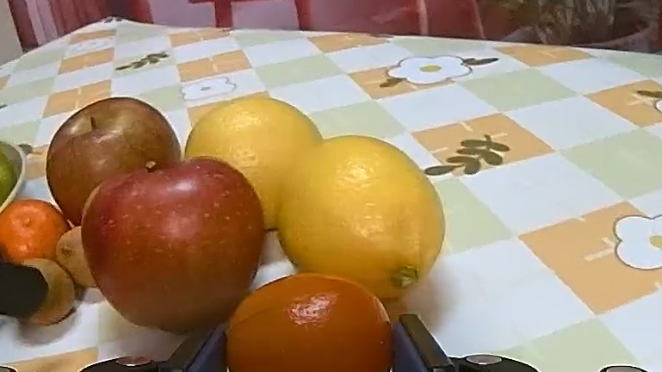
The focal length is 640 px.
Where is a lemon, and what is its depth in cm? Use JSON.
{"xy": [360, 214], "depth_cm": 20.0}
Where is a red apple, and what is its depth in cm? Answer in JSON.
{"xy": [168, 238], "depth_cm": 19.2}
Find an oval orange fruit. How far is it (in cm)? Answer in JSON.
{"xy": [306, 342], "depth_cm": 13.1}
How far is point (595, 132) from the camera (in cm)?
30.8
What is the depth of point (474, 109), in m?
0.355
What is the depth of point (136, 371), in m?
0.100
